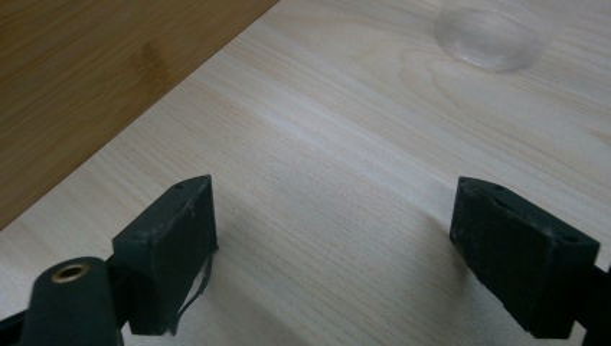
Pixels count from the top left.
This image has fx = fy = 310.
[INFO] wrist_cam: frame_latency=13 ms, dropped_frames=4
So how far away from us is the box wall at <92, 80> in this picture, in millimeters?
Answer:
105 mm
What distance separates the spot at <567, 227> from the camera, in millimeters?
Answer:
62 mm
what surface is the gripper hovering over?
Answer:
It's over a pale, light-coloured wood-grain surface.
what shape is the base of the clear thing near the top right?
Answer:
round
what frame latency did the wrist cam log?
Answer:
The log shows a frame latency of 13 ms.
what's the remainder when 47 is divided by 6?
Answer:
5
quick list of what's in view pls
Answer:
Two dark gripper fingers, a clear plastic-looking cup or similar, a brown wooden panel and a pale wood-grain surface.
